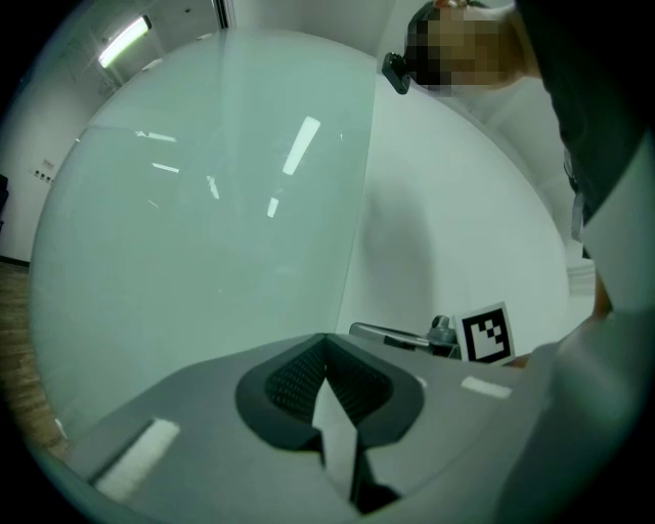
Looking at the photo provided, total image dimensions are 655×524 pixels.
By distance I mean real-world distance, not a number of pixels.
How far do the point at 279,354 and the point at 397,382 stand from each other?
60mm

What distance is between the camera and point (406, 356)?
0.066 meters

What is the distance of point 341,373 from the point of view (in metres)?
0.083

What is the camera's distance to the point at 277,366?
63 mm

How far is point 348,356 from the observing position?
79 mm

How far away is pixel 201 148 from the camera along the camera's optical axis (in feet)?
1.007

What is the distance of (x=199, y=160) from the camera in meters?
0.305

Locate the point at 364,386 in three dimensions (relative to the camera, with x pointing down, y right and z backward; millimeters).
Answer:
(65, 19, -65)

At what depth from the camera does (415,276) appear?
26.2 cm

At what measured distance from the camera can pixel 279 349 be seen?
8.0cm

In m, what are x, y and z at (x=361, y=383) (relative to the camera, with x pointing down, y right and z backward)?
(0.064, 0.018, -0.067)

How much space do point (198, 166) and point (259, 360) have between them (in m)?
0.496

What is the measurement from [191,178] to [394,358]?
52.4 centimetres

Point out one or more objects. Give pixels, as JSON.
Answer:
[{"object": "glass door", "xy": [206, 206]}]
